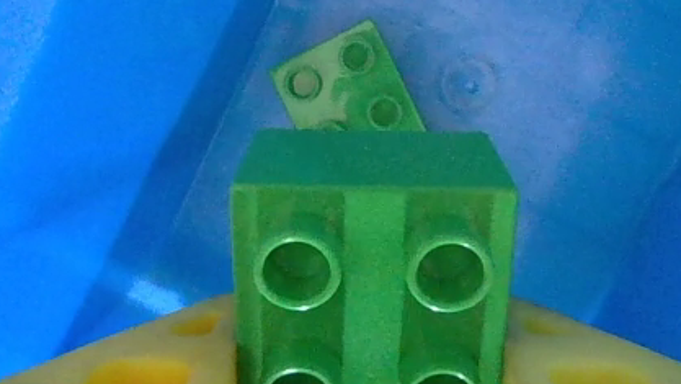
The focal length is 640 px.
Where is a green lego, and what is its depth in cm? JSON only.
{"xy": [373, 237], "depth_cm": 7.2}
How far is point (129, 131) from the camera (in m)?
0.13
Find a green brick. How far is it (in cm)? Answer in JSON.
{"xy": [343, 85], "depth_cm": 17.3}
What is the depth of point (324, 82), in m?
0.17
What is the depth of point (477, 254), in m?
0.07
